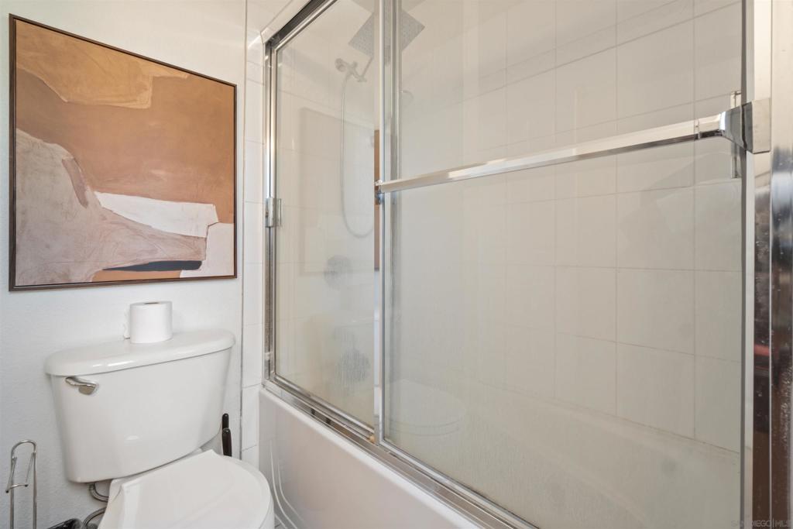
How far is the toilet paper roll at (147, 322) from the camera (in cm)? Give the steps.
Endpoints: (128, 322), (172, 322)
Physical size: about 14.0 cm
Size in pixels = 172 - 128 = 44 px
Focal length: about 330 px
Distance from the camera = focal length * physical size / size in pixels = 330 * 14.0 / 44 = 105.0 cm
